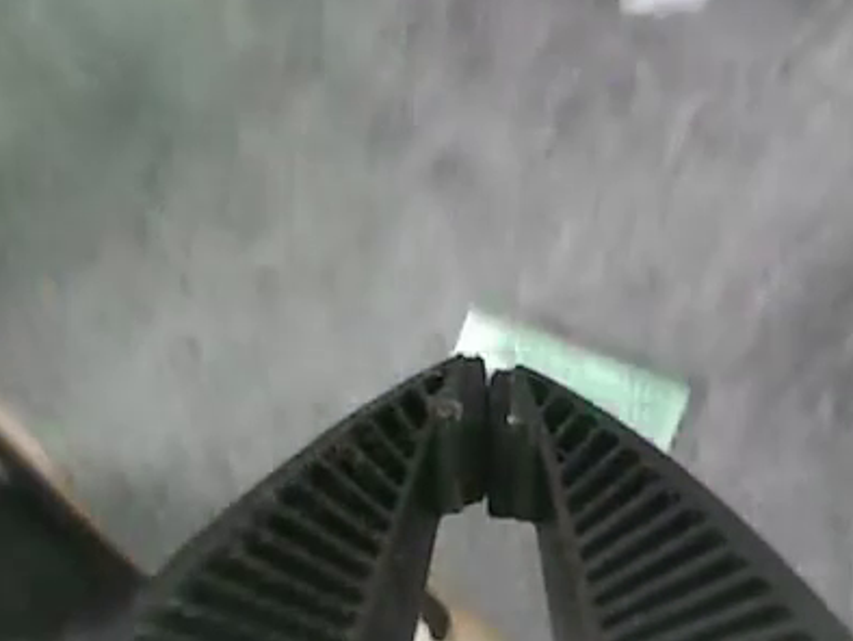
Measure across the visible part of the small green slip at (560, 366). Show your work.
Actual size ~ 6.2 cm
Edge pixels: (464, 324), (680, 419)
Apparent size = sqrt((680 - 464)**2 + (419 - 324)**2) = 236 px
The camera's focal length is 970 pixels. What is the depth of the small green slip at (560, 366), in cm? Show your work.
Depth = focal length * actual size / apparent size = 970 * 6.2 / 236 = 25.5 cm
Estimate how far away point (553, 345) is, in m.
0.250
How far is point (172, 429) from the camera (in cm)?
24.5
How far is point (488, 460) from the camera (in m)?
0.126
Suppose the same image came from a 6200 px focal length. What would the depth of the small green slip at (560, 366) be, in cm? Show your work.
Depth = focal length * actual size / apparent size = 6200 * 6.2 / 236 = 162.9 cm
